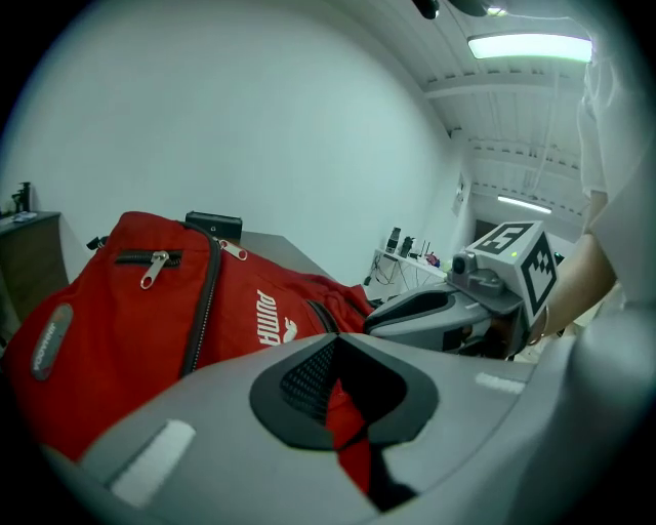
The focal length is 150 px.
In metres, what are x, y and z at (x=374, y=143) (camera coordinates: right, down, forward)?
(0.362, -0.966, 1.059)

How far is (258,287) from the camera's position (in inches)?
6.17

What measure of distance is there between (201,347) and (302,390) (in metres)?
0.08

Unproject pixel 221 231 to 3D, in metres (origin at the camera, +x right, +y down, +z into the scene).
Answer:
(-0.470, -0.130, 0.587)

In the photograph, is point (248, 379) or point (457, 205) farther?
point (457, 205)

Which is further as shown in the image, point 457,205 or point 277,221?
point 457,205

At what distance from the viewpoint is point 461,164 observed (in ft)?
5.53

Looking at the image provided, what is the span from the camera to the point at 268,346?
0.364ft

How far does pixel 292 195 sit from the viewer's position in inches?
35.53

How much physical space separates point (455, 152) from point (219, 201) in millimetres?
3053

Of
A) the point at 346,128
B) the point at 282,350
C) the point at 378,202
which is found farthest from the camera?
the point at 378,202

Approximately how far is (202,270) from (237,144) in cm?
88.2

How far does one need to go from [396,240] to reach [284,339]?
1.48 m

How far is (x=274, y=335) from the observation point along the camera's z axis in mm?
123

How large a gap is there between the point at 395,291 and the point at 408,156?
1.50m

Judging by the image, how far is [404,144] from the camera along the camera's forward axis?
1235 millimetres

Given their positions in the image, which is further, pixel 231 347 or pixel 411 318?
pixel 411 318

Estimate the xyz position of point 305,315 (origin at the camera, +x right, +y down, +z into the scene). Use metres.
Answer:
(-0.030, 0.067, 0.182)

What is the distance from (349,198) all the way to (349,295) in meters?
1.00

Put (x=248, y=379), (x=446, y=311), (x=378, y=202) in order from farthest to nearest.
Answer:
(x=378, y=202) > (x=446, y=311) > (x=248, y=379)

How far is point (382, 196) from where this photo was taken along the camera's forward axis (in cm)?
133.3

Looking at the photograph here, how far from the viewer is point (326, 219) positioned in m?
1.11

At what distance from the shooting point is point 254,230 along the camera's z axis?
33.66 inches
